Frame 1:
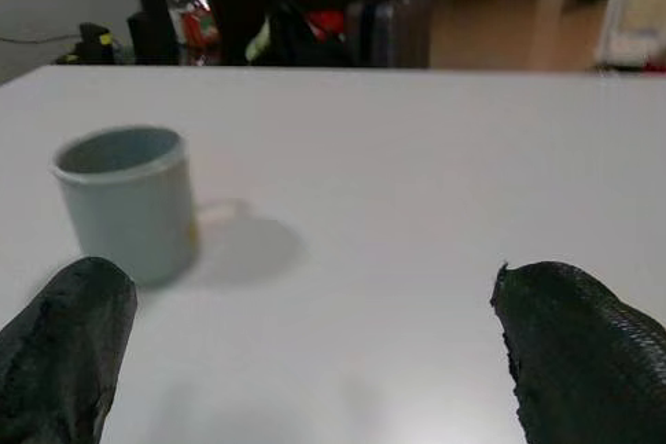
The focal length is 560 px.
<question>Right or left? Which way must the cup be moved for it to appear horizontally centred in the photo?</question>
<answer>right</answer>
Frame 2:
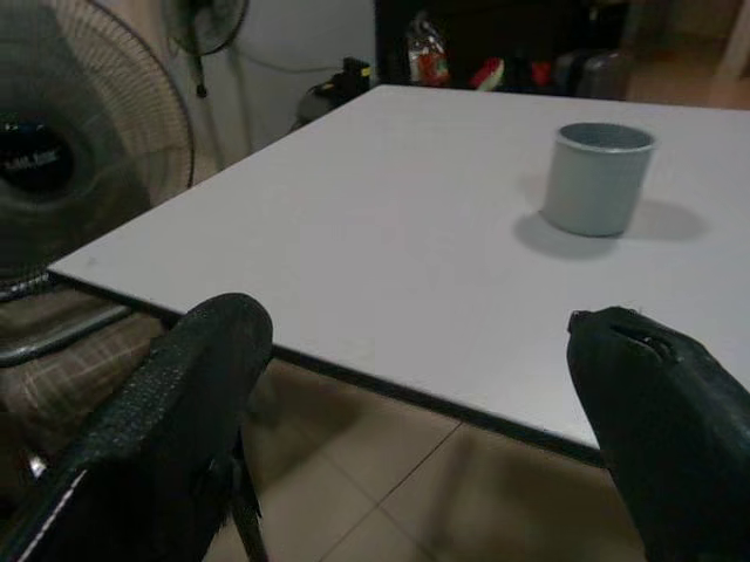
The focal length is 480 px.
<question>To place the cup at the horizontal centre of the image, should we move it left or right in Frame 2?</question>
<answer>left</answer>
